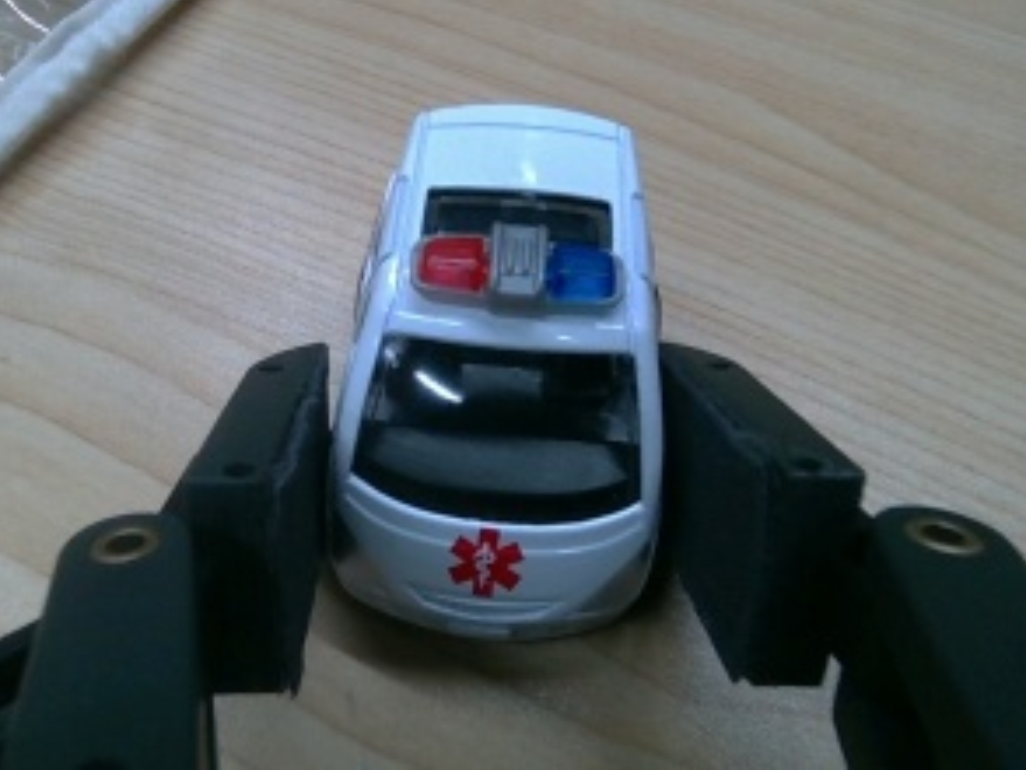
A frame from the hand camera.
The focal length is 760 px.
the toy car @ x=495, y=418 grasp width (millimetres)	33
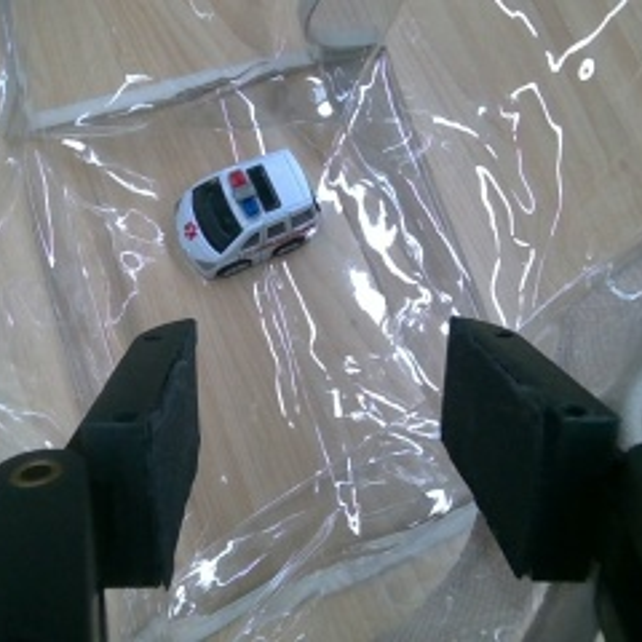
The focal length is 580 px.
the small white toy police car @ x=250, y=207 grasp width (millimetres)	58
